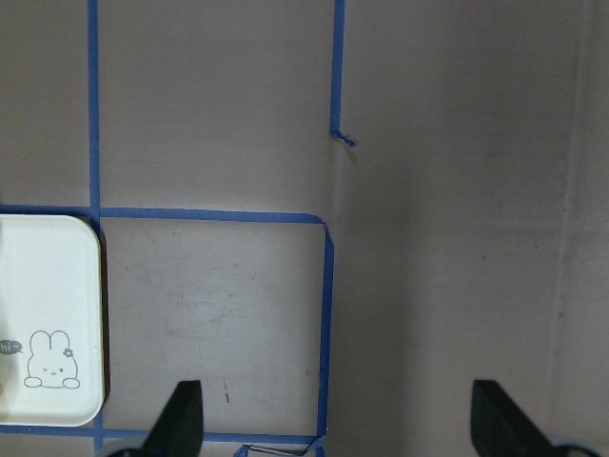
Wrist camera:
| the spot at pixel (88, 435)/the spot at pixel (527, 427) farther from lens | spot at pixel (88, 435) |
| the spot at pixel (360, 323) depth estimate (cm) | 46.2 |
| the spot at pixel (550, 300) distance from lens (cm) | 45.9 |
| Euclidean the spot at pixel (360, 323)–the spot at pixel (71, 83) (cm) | 37.8 |
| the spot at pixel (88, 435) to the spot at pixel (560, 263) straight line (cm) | 53.3 |
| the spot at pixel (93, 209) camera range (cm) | 44.9 |
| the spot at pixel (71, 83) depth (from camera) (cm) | 43.6 |
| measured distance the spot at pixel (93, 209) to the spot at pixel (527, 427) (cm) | 43.8 |
